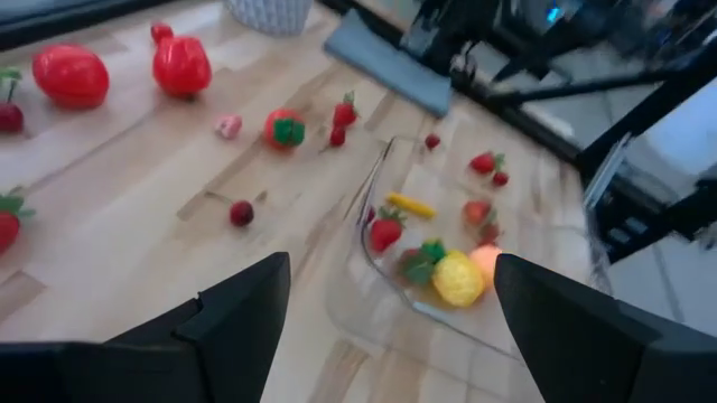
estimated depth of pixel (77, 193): 29.5 cm
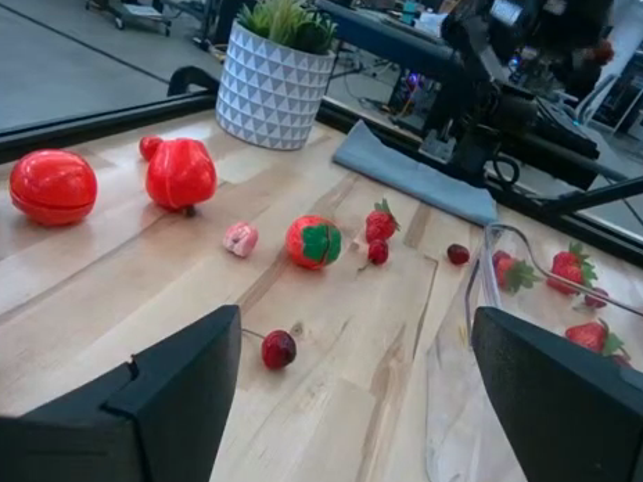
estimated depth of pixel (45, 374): 22.5 cm
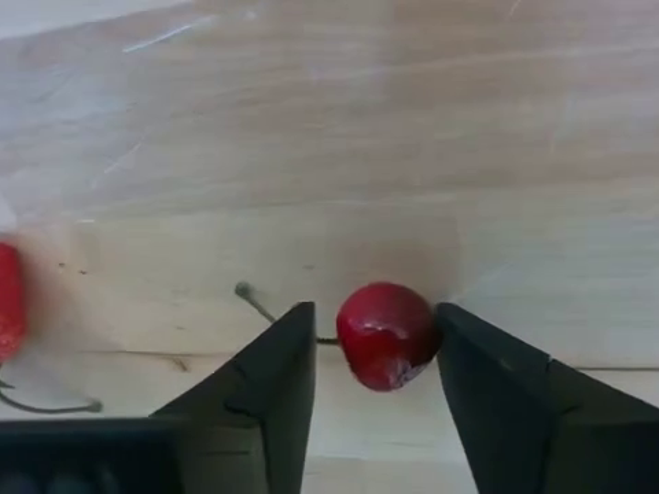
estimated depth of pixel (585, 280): 9.7 cm
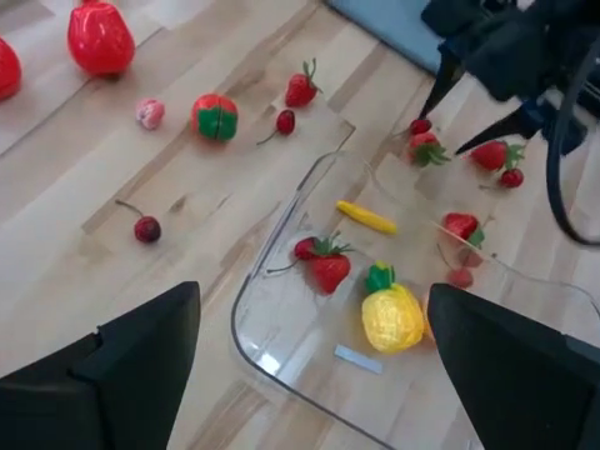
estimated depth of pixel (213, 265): 34.9 cm
